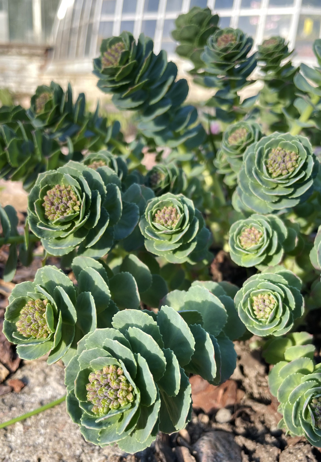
Operator: Give your best guess for how wide the flower bud cluster seen at x=108, y=390 is.
Robot: about 18 mm
Operator: I'd like to know the width of the green flower bud seen at x=270, y=302.
Robot: about 32 mm
Operator: I'm curious how wide the rosette of leaves seen at x=146, y=371 is.
Robot: about 47 mm
